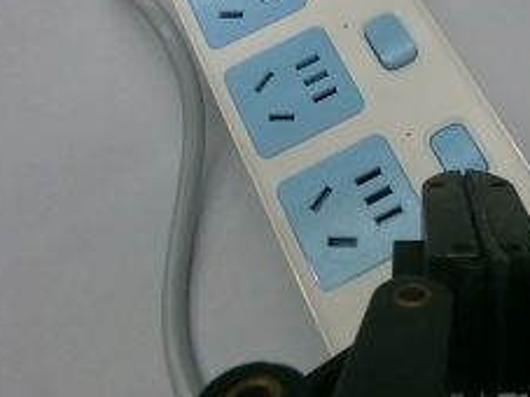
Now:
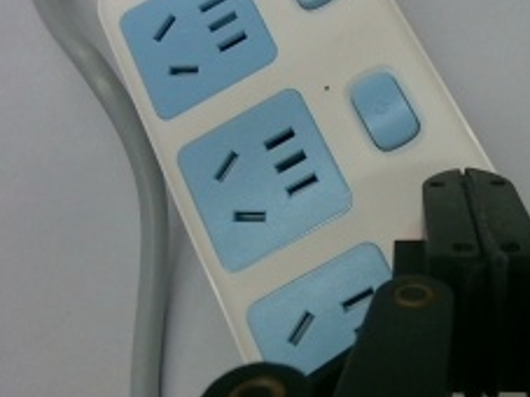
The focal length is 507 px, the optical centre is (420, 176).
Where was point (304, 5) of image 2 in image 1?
out of view
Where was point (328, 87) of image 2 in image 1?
[346, 25]
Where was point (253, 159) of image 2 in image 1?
[285, 77]
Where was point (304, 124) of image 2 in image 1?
[327, 52]
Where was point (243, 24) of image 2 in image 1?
out of view
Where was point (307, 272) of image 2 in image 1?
[327, 157]
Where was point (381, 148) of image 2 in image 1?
[387, 68]
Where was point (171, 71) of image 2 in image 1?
[221, 15]
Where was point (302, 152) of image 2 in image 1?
[325, 72]
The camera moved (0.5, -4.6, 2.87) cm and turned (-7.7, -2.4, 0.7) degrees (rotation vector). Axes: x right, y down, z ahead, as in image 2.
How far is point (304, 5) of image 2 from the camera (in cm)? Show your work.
Match in image 1: out of view, so can't triangulate
Estimated depth ≈ 12.7 cm
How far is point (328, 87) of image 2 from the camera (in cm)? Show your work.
Match in image 1: (346, 25)
Lens distortion: small
Without the rotation = (346, 25) rotated by (7.7, 2.4, -0.7) degrees = (362, -51)
Shift in y = -51 - 87 = -138 px
Pixels from centre = -51 - 176 = -227 px
Depth = (focal length * move down - pixels from centre * move ahead) / shift = (507 * (-4.6) - (-227) * 2.87) / (-138) = (-2332.2 - (-651.49)) / (-138) = -1680.71 / (-138) = 12.2 cm
